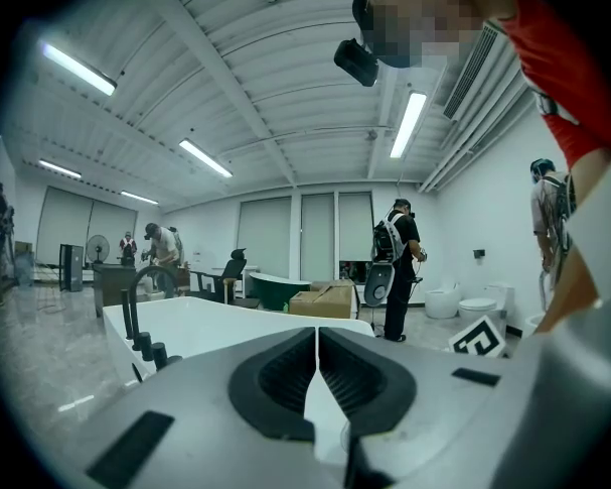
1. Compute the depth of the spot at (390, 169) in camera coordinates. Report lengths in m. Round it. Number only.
2.8
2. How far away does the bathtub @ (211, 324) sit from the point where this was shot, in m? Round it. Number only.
1.0
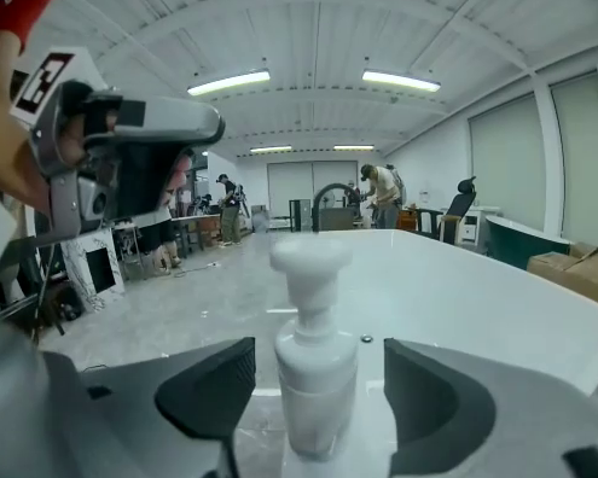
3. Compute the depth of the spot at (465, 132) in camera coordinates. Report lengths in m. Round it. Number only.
2.4
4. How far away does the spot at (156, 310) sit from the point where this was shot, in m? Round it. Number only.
1.6
